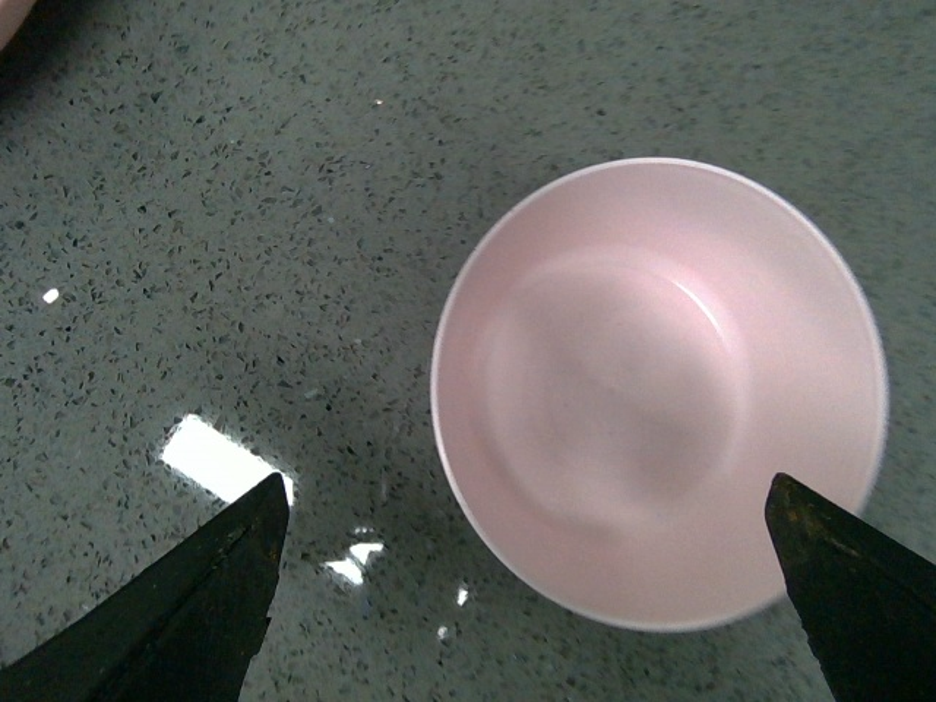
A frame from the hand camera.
How much does the wrist need to advance for the fingertips to be even with the bowl at (658, 342)?
Options: 6.4 centimeters | 9.3 centimeters | 4.4 centimeters
9.3 centimeters
what sideways move puts the gripper in line with the bowl at (658, 342)?
Options: left by 5.4 centimeters | right by 5.4 centimeters
right by 5.4 centimeters
